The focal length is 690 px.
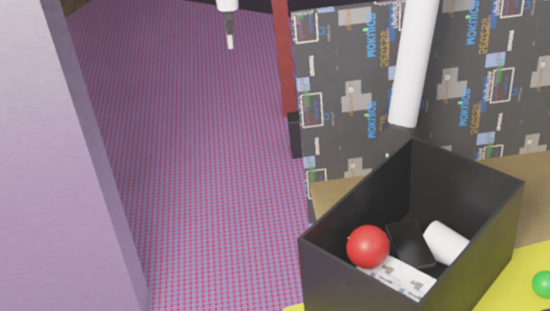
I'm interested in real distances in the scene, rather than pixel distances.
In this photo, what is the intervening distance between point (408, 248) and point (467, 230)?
0.174 metres

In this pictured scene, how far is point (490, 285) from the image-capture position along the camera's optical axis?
140.4cm

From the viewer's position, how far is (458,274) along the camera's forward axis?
1.213m

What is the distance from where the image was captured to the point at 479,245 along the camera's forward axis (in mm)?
1247

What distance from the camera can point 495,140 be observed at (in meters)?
1.691

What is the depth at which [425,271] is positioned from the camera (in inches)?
57.20

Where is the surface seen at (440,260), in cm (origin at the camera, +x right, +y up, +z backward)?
(34.6, -21.9, -143.3)

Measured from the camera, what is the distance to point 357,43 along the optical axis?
1.485 metres

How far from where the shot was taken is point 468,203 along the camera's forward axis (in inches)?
57.09

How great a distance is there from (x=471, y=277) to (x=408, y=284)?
0.116 metres

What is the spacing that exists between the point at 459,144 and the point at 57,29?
3.595 feet

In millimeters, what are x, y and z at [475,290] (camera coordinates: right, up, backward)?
(389, -261, -1332)

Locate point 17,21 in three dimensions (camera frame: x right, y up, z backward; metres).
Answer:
(-0.650, 0.338, -1.761)

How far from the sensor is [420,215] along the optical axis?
157.4cm

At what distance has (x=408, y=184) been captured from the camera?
1.536 metres

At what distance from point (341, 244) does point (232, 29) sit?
20.47 inches
